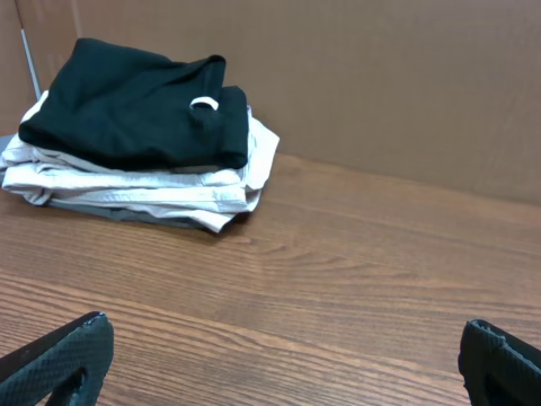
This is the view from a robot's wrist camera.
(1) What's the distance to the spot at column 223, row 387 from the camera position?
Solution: 26 cm
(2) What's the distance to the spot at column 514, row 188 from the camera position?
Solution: 58 cm
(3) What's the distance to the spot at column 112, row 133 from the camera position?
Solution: 38 cm
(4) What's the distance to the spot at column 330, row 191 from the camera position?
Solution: 53 cm
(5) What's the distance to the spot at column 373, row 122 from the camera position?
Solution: 57 cm
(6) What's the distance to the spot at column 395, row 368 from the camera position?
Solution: 29 cm
